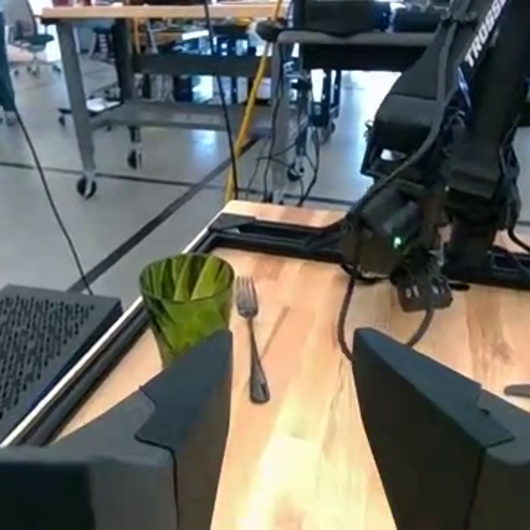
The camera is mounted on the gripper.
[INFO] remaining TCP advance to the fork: 0.39 meters
